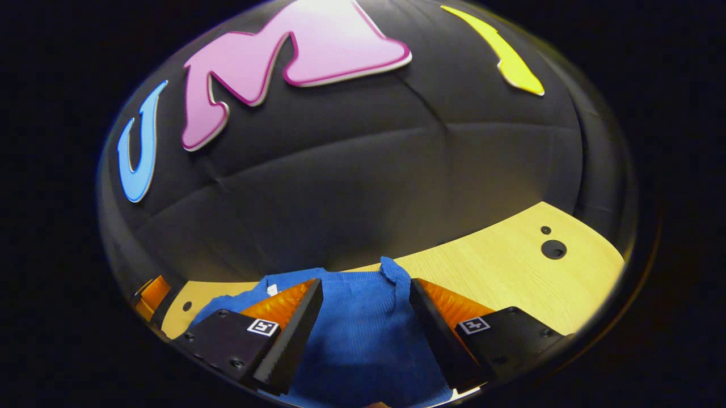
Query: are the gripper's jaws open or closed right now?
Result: open
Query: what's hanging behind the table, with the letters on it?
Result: a black cloth backdrop
Query: Find which of the wooden table seen at [510, 266] and pixel [408, 87] lies farther from the camera. Answer in a sentence.
Result: Of the wooden table seen at [510, 266] and pixel [408, 87], the one with the larger depth is the wooden table seen at [510, 266].
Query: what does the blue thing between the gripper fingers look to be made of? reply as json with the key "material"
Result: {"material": "fabric"}
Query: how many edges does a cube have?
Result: 12 edges
Query: i need the depth for the blue garment seen at [363, 334]
Answer in a sentence.
Result: The blue garment seen at [363, 334] appears at a camera distance of 17.5 centimeters.
